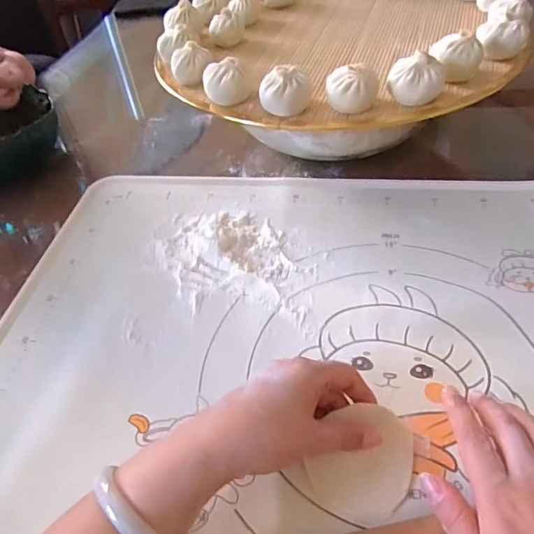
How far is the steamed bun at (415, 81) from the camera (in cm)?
42.4
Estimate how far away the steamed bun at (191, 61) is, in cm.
49.3
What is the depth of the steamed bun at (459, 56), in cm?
44.1
